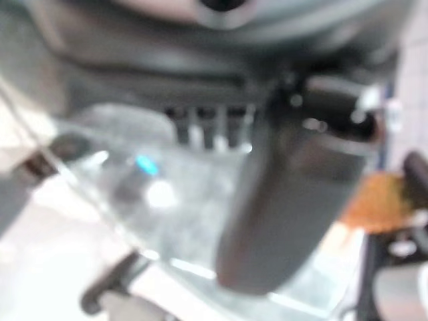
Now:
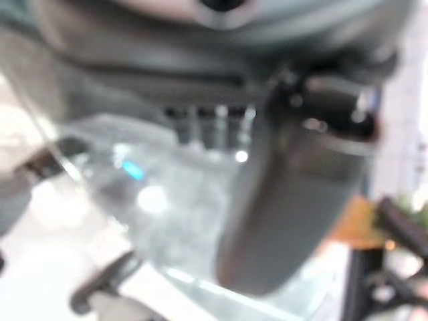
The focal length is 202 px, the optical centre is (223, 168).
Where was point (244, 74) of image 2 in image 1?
on the gripper
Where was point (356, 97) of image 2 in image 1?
on the gripper
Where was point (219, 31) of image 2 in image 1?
on the gripper
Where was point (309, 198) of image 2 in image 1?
on the gripper
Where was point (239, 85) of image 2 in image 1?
on the gripper
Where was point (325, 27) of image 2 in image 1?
on the gripper
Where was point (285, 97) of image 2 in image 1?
on the gripper
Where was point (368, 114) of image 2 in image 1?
on the gripper
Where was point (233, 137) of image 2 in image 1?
on the gripper
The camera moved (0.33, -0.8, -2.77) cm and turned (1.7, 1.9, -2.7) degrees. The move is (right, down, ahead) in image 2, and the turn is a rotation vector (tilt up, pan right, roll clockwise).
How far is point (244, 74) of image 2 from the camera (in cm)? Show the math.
Match in image 1: it moves with the camera, so can't triangulate
Depth ≈ 5.4 cm
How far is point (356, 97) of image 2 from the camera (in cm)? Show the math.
Match in image 1: it moves with the camera, so can't triangulate
Depth ≈ 5.0 cm
